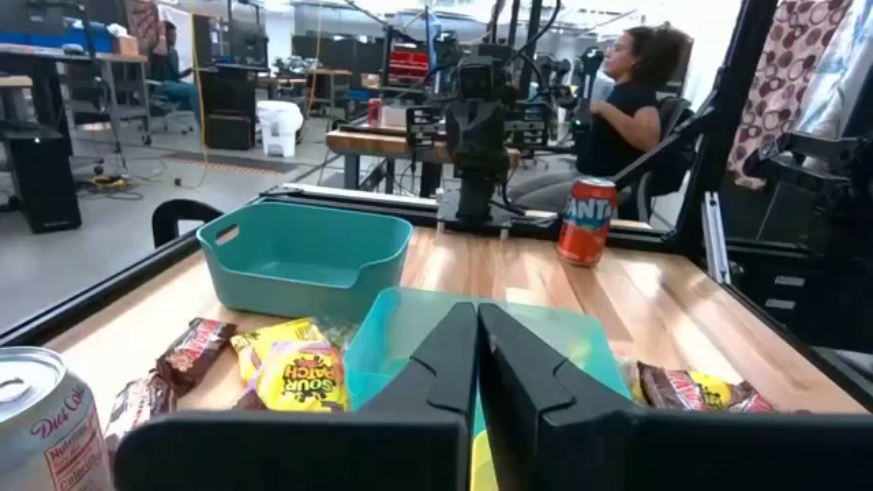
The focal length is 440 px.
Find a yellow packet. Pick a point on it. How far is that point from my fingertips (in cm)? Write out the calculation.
Where the fingertips would meet: at (480, 326), depth ≈ 11.0 cm
Yellow packet: at (253, 343), depth ≈ 37.4 cm
Forward = object depth - fingertip depth = 37.4 - 11.0 = 26.4 cm
Right of the fingertips ≈ -16.8 cm
Down from the fingertips ≈ 6.1 cm
Distance = √(forward² + right² + down²) = √(26.4² + (-16.8)² + 6.1²) = 31.9 cm
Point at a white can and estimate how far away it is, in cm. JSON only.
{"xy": [52, 450], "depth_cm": 17.1}
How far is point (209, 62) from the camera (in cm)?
496.7
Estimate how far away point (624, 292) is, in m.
0.580
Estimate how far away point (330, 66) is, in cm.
503.3
